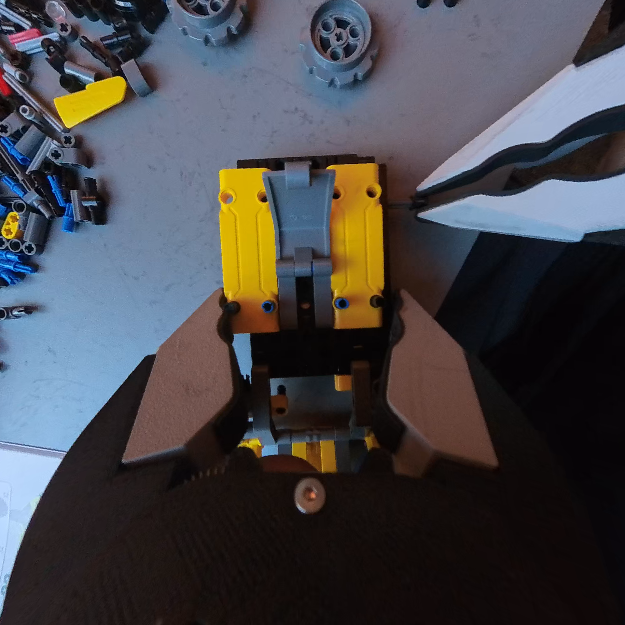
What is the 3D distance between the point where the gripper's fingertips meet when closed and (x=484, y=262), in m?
0.15

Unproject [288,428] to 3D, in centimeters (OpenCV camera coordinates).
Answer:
(-1.1, 5.5, 12.5)

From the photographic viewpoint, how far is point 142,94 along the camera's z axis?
14.1cm

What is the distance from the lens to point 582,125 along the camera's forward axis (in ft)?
0.32

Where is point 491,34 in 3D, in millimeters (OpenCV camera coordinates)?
(95, -148, 140)

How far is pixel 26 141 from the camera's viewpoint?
0.14 m

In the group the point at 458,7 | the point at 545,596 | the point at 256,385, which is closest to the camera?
the point at 545,596

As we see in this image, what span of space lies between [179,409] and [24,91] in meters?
0.20

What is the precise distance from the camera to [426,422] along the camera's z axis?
6.7 cm

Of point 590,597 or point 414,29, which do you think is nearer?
point 590,597

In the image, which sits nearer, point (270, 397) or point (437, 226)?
point (270, 397)

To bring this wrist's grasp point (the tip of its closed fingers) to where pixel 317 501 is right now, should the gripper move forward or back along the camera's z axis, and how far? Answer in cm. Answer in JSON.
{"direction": "back", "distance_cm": 10.2}

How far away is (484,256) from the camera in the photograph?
19.8 cm

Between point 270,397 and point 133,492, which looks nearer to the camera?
point 133,492

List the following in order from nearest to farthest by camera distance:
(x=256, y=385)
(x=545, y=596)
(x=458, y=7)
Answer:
(x=545, y=596), (x=256, y=385), (x=458, y=7)

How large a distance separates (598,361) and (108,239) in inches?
12.51

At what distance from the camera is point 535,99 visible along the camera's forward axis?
4.01 inches

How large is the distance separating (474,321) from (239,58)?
0.836 ft

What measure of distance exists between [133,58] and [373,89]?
0.13m

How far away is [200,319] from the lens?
0.340 ft

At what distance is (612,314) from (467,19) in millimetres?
206

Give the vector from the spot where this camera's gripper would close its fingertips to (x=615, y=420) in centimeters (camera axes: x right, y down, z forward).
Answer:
(18.3, 8.0, 0.6)

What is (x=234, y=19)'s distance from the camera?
0.429 ft

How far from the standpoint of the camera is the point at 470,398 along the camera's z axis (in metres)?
0.07

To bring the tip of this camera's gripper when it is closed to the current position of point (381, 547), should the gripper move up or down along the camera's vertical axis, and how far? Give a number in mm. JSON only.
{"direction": "down", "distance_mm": 54}

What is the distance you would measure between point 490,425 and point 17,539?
0.27m

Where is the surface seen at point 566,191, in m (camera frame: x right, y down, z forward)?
(0.097, -0.046, 0.100)
